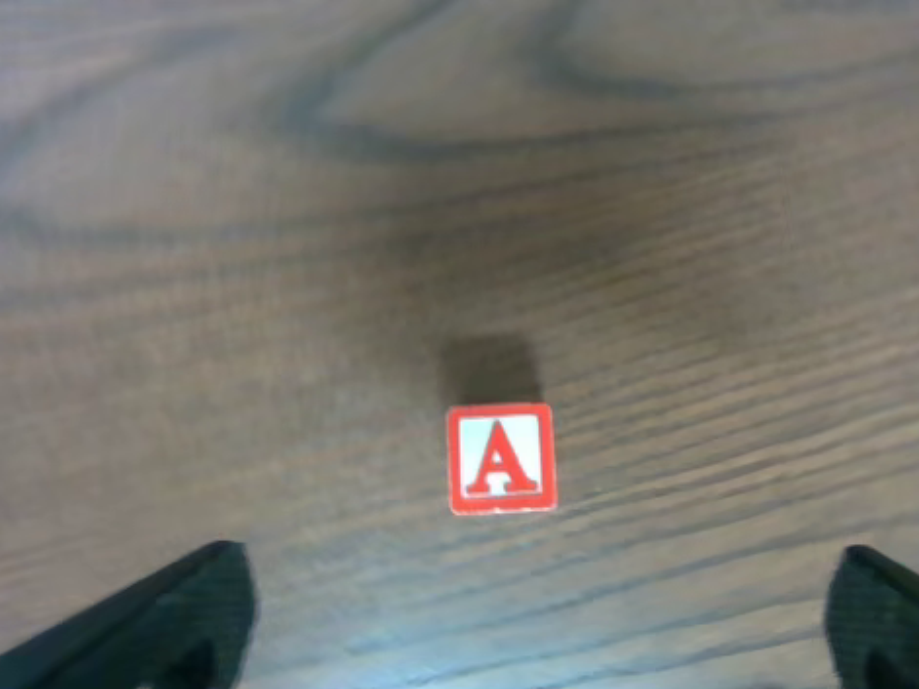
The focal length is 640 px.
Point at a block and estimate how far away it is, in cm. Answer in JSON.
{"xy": [502, 451], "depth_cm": 18.0}
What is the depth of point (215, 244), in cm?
21.4
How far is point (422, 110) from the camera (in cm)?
22.4
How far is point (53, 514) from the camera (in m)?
0.20
